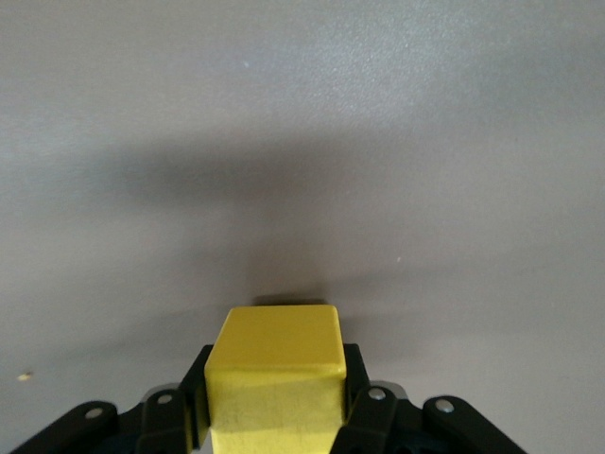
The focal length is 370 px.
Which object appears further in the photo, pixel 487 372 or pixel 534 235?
pixel 487 372

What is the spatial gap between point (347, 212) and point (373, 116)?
0.043 meters

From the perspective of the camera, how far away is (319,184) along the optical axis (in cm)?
16.2

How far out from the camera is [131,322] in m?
0.184

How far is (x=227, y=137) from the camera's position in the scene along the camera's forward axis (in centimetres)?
15.7

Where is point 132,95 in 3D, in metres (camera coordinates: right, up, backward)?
(-0.072, 0.056, -0.152)

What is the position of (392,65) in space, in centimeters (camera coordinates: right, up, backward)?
(3.5, 6.6, -14.7)

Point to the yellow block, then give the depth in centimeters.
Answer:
(276, 377), 12.4 centimeters

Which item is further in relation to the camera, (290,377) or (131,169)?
(131,169)

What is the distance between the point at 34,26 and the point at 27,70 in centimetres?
1.7

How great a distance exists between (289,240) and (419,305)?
71mm

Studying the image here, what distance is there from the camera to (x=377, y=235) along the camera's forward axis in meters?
0.169

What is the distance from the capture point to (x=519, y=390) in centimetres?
19.3

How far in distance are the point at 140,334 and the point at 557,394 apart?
0.729 feet

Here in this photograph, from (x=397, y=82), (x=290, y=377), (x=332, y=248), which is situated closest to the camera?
(x=290, y=377)

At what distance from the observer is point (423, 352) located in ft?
0.613

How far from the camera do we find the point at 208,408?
13.1cm

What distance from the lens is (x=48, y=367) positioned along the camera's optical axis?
19.4cm
